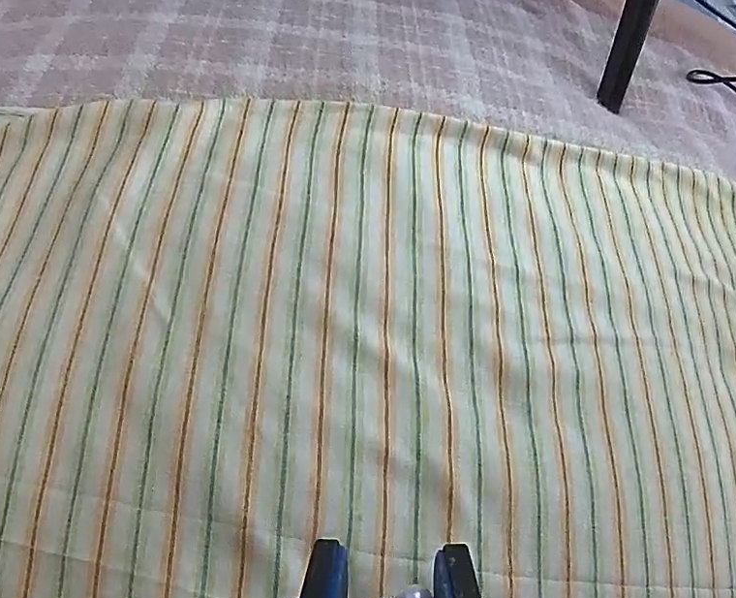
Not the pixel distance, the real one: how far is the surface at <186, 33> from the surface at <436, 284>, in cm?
17.0 cm.

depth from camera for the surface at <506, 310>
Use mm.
196 mm.

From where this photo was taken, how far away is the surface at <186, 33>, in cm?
25.0 cm.

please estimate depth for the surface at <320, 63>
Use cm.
25.2 cm.

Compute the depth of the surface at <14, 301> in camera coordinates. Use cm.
15.9 cm.

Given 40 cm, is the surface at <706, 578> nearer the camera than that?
Yes.

